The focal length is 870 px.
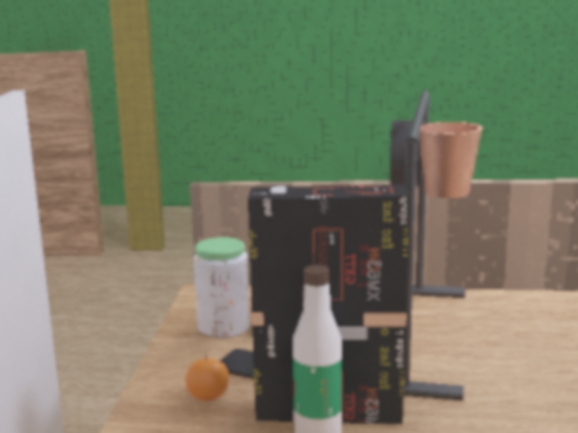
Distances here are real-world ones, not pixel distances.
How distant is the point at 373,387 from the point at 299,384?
112 mm

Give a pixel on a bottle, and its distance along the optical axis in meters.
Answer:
[317, 364], 1.084 meters

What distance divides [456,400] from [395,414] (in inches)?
4.44

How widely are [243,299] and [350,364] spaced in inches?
13.08

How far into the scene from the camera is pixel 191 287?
65.97 inches

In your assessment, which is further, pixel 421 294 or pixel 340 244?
pixel 421 294

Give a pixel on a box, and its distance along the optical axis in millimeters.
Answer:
(357, 292), 1121 millimeters

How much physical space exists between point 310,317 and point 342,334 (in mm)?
75

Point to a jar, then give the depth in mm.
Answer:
(221, 287), 1411 mm

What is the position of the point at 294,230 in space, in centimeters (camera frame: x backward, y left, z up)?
(-110.1, -0.6, -1.8)

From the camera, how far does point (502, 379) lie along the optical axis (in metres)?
1.300

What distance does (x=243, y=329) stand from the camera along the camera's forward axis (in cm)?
145.1

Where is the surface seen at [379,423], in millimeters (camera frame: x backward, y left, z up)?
(-1172, -119, -275)

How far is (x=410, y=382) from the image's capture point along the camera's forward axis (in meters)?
1.264

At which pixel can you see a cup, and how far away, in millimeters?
(448, 158), 1320 millimeters

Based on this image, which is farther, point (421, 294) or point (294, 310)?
point (421, 294)

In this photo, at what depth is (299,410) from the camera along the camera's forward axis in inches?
43.89

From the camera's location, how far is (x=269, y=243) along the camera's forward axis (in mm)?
1106

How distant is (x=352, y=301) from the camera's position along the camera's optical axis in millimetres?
1125

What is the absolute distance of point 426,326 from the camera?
1.485 m
